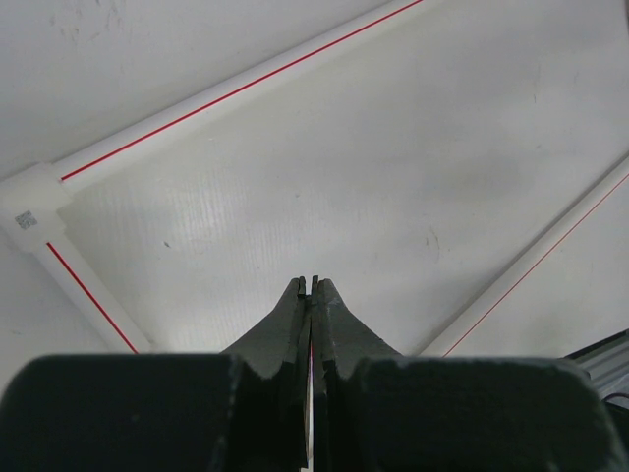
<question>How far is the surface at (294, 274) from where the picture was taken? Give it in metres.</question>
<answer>0.396</answer>
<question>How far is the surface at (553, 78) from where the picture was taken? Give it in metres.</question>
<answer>0.552</answer>
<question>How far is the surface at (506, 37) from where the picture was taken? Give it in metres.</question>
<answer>0.502</answer>
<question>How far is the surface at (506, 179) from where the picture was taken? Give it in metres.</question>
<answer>0.526</answer>
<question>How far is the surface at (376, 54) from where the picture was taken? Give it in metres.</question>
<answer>0.416</answer>
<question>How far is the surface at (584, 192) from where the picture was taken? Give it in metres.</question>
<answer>0.606</answer>
